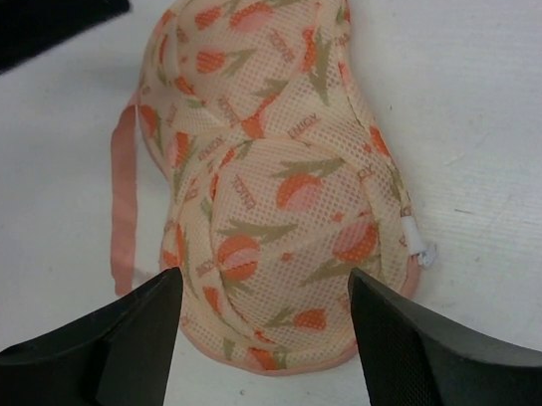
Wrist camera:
Query: Tell me the distance between pixel (368, 291) and pixel (74, 238).
[A] 33cm
[B] 63cm
Result: [A]
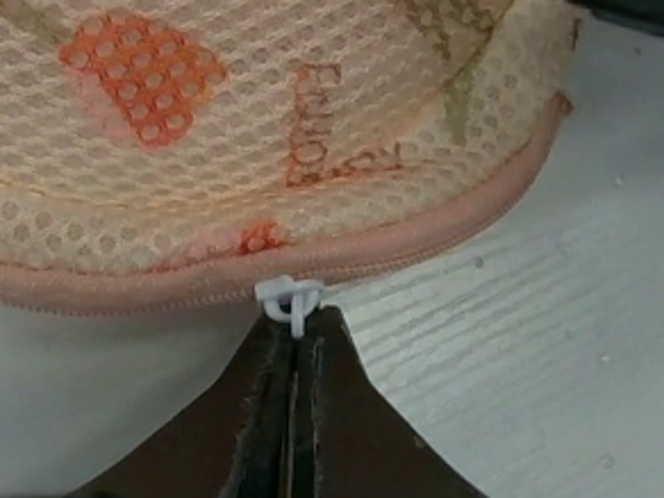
Query: Tell me the distance between pixel (48, 276) and pixel (396, 246).
[A] 5cm
[B] 8cm
Result: [A]
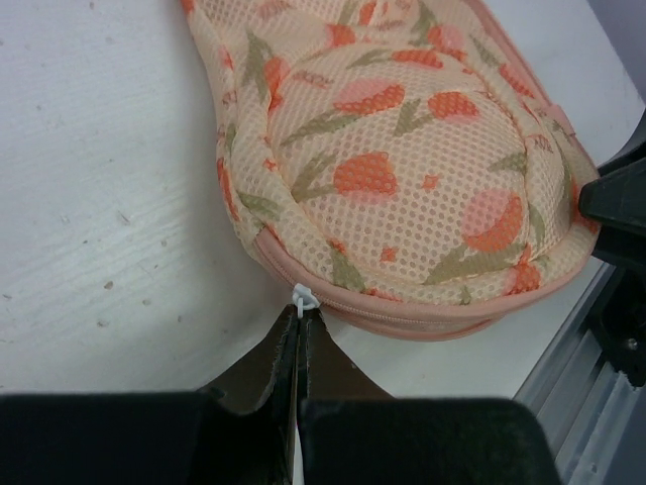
Query: Tell me the distance between pixel (590, 83) and pixel (160, 130).
[A] 45cm
[B] 74cm
[C] 123cm
[D] 27cm
Result: [A]
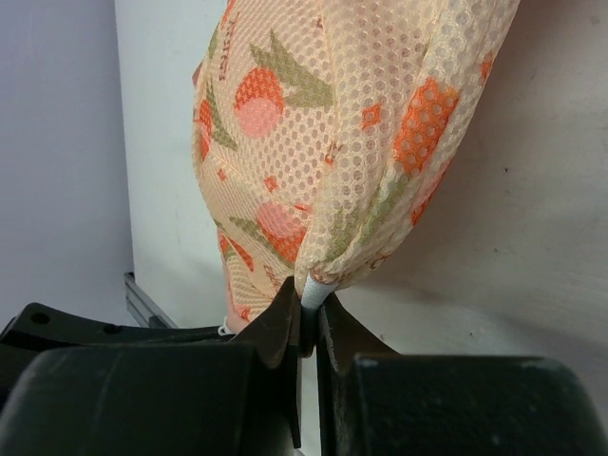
Query: Tell me the distance between pixel (95, 351) and pixel (473, 212).
[A] 8cm
[B] 14cm
Result: [B]
